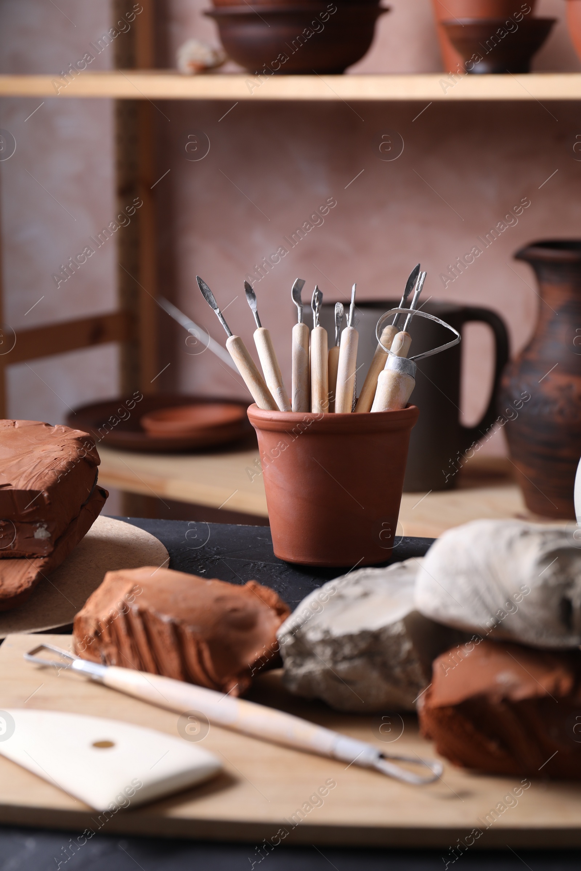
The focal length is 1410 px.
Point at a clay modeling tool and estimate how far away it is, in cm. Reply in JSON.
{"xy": [240, 716], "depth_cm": 65.3}
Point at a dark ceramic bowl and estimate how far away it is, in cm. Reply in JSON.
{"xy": [497, 43], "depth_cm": 113.2}
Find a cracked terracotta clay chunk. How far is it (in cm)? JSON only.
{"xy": [181, 627], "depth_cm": 67.5}
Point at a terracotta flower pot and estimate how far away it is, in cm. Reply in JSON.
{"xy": [333, 483], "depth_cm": 79.5}
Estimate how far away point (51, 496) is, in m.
0.770
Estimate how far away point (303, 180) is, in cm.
147.2
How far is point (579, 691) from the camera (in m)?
0.624
